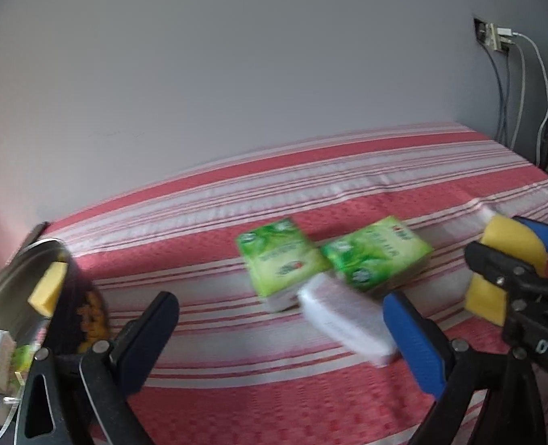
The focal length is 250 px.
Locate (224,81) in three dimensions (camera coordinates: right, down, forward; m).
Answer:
(-0.084, -0.237, 0.362)

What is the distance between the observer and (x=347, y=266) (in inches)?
6.31

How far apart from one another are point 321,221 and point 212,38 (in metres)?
0.341

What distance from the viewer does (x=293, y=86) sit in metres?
0.385

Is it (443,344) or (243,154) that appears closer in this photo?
(443,344)

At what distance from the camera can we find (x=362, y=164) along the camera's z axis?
333 mm

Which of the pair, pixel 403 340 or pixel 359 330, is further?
pixel 359 330

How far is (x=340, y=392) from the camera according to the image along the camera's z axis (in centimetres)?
11.6

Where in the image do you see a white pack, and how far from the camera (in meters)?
[348, 318], 0.121 meters

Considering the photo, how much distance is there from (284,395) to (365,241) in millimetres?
120

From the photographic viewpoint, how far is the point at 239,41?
12.75 inches

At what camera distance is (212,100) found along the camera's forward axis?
0.378m

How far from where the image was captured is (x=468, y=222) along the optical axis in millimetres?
200

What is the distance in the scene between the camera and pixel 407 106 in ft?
1.400

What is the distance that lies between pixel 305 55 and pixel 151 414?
0.499 metres

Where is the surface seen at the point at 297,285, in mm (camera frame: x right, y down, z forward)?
(15, 41, 158)

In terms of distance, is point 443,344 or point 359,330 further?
point 359,330

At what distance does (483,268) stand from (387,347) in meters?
0.072

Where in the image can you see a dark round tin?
(73, 302)
